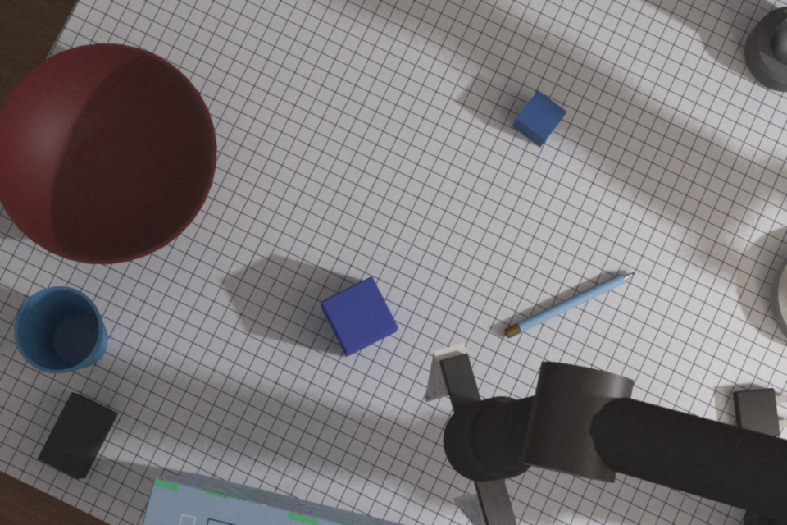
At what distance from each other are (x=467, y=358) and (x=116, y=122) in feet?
1.456

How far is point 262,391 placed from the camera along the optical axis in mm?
1338

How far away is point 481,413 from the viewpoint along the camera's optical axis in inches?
41.42

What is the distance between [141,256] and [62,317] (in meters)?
0.110

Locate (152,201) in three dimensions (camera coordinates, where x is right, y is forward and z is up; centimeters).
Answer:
(-21.9, 135.1, 5.5)

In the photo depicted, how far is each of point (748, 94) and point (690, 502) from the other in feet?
1.252

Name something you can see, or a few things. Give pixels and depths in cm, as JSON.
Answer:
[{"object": "bowl", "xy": [105, 153], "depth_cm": 135.6}, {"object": "charger", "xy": [758, 410], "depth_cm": 134.0}]

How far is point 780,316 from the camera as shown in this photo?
1349mm

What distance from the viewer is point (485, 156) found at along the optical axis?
1.375 metres

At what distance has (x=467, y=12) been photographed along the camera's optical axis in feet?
4.567

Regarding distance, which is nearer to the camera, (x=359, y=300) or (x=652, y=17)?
(x=359, y=300)

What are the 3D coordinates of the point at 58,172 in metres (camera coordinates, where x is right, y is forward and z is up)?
(-0.303, 1.349, 0.081)

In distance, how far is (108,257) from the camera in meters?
1.297

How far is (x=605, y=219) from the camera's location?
137.2 centimetres

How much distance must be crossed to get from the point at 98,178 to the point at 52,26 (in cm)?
75.8

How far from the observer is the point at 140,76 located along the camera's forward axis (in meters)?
1.334
